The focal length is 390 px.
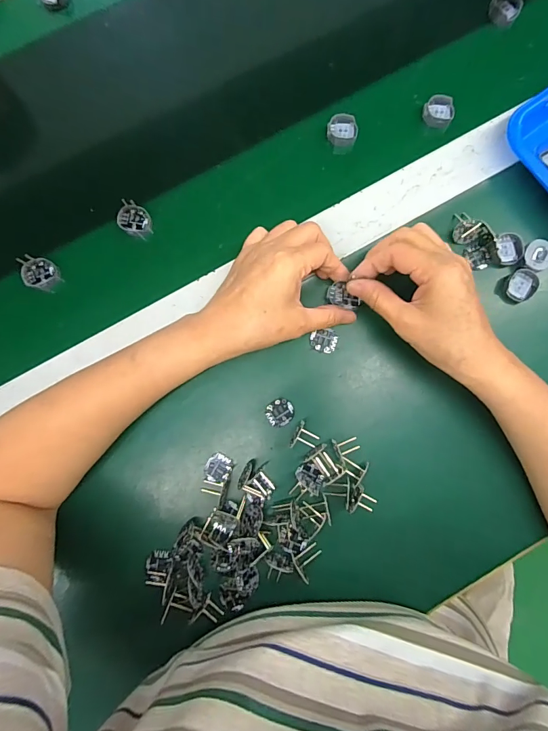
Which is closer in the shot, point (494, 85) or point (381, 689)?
point (381, 689)

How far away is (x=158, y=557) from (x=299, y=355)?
20.6cm

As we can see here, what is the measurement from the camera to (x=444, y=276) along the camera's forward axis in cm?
26.1

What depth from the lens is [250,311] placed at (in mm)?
288

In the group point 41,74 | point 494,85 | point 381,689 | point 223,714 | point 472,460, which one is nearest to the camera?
point 223,714

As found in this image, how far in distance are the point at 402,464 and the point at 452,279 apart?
0.552 ft

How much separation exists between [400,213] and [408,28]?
2.235 ft

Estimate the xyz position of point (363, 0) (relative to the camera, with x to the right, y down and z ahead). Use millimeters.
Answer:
(179, -728, 720)

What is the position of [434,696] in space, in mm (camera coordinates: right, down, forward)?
(105, 213, 261)

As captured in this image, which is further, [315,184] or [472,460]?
[315,184]

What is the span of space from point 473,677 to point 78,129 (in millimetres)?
1258

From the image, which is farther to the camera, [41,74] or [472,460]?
[41,74]

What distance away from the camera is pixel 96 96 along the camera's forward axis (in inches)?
37.76

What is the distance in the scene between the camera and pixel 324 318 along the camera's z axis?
1.064 ft

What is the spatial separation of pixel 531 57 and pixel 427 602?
20.59 inches

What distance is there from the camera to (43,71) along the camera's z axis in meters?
0.868

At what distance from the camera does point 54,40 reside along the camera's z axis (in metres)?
0.850

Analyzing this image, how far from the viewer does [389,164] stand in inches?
15.20

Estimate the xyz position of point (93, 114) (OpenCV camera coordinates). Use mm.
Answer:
(-460, -646, 984)

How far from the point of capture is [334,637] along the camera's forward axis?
273 millimetres

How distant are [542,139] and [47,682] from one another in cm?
55.5

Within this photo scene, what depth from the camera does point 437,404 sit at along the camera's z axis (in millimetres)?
335

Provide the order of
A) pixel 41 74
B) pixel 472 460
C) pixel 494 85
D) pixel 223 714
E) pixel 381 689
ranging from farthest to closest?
1. pixel 41 74
2. pixel 494 85
3. pixel 472 460
4. pixel 381 689
5. pixel 223 714
